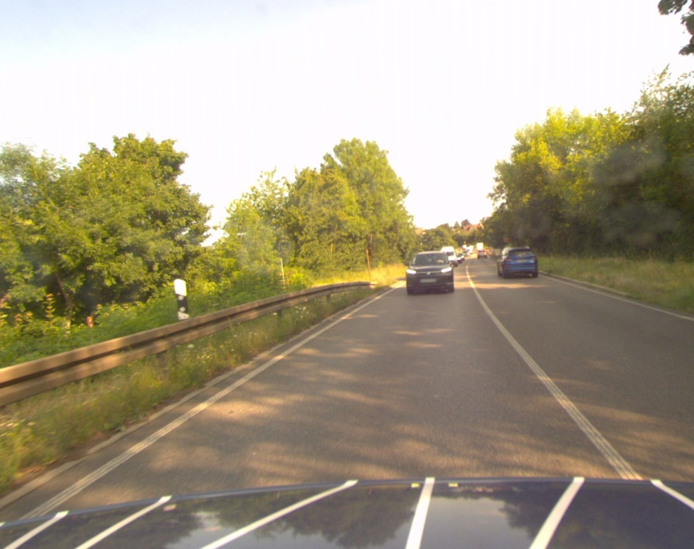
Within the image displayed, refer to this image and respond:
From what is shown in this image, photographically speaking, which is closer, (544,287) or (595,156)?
(544,287)

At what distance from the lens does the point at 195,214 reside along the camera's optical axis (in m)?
21.5

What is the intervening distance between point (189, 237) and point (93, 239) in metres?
5.51

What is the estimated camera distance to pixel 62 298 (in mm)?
17660

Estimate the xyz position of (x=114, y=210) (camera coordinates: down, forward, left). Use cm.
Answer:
(-223, 1694, 769)

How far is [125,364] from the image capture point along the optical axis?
544cm

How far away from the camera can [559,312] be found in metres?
10.5

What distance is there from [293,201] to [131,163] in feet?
44.1

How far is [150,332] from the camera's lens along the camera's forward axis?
912 cm

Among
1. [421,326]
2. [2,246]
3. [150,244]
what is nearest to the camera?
[421,326]

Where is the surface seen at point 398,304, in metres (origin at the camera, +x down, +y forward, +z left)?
(1.00, 14.75, -1.87)

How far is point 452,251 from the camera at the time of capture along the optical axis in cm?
4793

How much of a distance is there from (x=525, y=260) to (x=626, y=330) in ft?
39.6

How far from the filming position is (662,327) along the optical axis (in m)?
7.89

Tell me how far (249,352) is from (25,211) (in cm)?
1368

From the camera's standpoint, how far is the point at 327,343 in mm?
8861

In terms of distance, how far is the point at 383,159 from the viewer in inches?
1873

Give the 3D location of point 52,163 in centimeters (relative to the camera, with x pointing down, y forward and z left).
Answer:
(-380, 1713, 967)

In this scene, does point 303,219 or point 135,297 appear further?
point 303,219

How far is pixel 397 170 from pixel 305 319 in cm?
5103

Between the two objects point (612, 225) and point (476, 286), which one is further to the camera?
point (612, 225)

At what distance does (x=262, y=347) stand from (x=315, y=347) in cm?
95

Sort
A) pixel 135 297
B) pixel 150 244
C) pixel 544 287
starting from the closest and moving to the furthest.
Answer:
1. pixel 544 287
2. pixel 150 244
3. pixel 135 297
